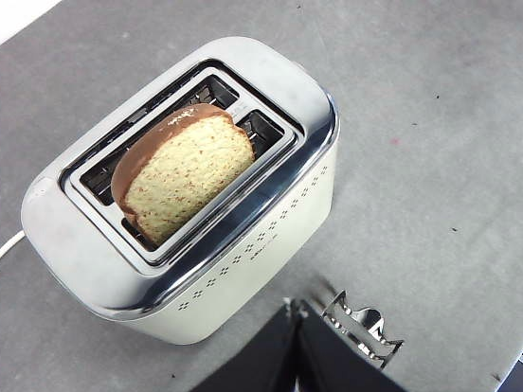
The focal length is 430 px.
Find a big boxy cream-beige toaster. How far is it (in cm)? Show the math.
Pixel: (261, 237)
Opposite edges: (77, 298), (314, 80)
Apparent size = sqrt((314 - 77)^2 + (298 - 80)^2) = 322 px
True size ≈ 25.1 cm
Depth = focal length * true size / apparent size = 430 * 25.1 / 322 = 33.5 cm
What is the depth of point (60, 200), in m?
0.330
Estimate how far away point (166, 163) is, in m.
0.291
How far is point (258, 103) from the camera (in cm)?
35.7
